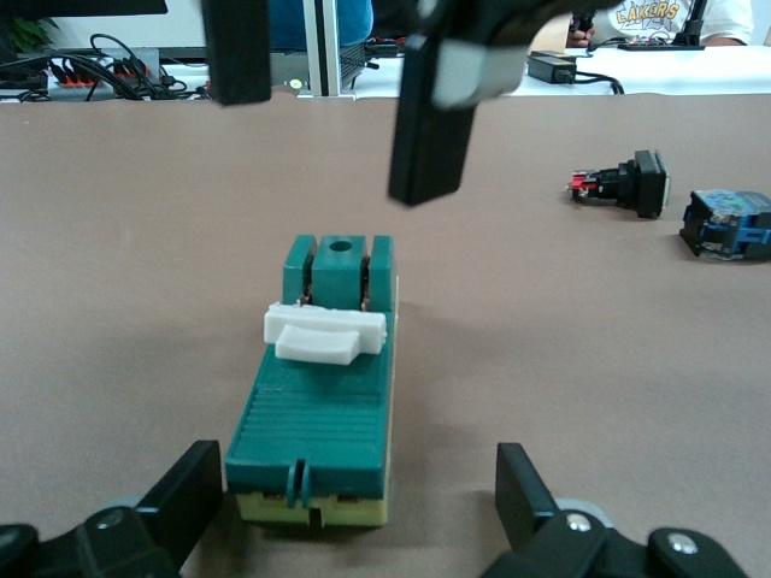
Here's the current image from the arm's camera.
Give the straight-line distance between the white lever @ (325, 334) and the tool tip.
Something like 0.055 meters.
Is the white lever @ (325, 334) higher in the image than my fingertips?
Yes.
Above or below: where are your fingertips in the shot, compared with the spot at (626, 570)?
The fingertips appear above the spot at (626, 570) in the shot.
